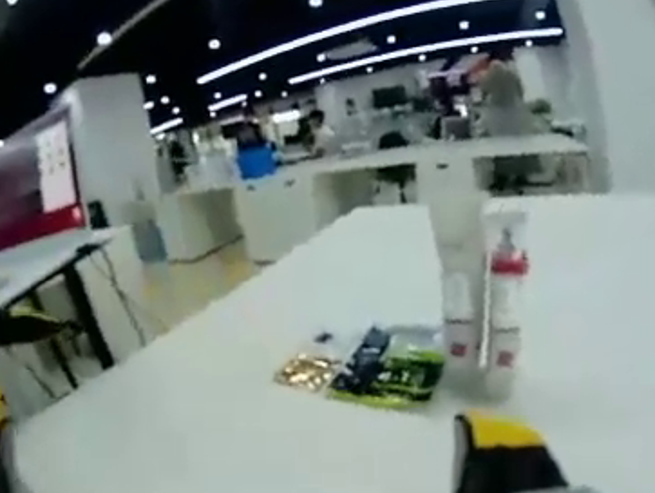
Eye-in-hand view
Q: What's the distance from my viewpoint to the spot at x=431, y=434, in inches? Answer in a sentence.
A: The spot at x=431, y=434 appears at a camera distance of 11.8 in.
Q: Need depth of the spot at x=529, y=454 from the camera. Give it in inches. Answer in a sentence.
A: The distance from the camera to the spot at x=529, y=454 is 3.0 in.
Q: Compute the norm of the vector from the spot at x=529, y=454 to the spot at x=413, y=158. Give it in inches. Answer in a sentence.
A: In the real scene, the spot at x=529, y=454 and the spot at x=413, y=158 are separated by 99.6 in, point to point.
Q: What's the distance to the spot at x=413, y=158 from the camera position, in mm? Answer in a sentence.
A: Relative to the camera, the spot at x=413, y=158 sits at a depth of 2468 mm.
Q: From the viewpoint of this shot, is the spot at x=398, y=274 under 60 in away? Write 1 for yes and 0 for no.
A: 1
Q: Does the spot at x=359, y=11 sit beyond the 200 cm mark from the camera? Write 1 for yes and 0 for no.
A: 1
